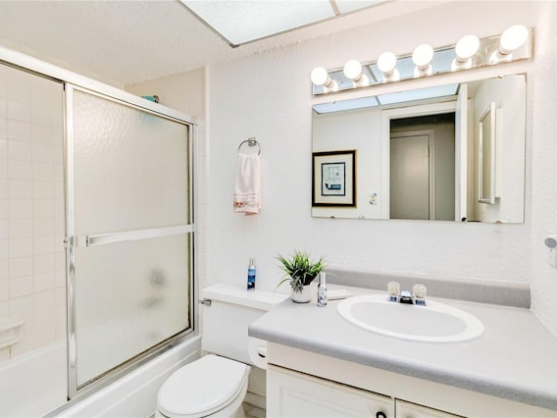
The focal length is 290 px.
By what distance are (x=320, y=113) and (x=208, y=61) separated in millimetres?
847

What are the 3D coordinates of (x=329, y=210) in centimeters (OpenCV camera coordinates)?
(27, 1, 154)

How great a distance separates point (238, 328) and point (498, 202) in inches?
54.6

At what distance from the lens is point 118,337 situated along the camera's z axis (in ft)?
5.04

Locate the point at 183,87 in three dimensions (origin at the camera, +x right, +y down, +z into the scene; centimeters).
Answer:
(-65, -84, 199)

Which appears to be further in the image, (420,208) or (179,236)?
(179,236)

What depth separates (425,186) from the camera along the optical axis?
1.33 m

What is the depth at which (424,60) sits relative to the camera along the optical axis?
1273 millimetres

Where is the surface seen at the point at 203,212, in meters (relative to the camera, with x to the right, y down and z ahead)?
(-0.50, 0.02, 1.93)

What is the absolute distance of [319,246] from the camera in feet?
5.16

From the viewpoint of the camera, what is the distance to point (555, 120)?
0.93m

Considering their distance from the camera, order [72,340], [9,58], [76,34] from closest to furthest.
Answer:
[9,58] → [72,340] → [76,34]

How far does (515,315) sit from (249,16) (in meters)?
1.68

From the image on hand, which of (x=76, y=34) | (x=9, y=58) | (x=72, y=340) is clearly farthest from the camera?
(x=76, y=34)

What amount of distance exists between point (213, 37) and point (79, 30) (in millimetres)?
696

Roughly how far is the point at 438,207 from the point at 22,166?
2.27 metres

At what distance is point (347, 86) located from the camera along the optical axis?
1.48 metres

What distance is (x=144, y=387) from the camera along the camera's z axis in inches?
60.4

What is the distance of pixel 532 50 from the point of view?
3.74ft

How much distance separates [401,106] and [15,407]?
257cm

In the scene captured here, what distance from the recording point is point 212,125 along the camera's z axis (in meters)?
1.89

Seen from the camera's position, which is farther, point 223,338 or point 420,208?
point 223,338

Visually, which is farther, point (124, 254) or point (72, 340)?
point (124, 254)
